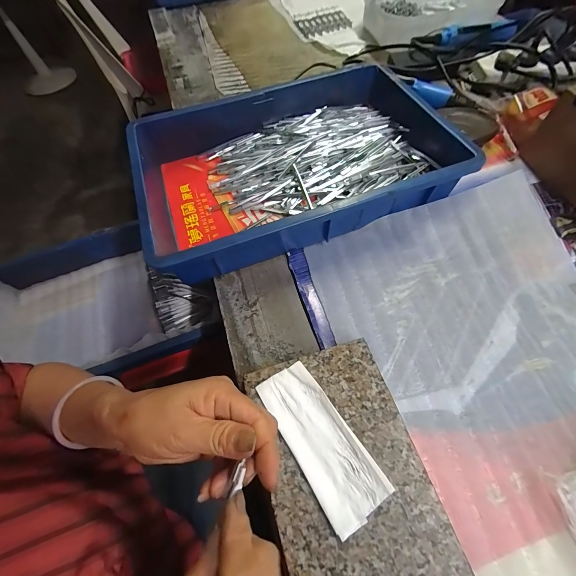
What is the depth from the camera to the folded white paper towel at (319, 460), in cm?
24.8
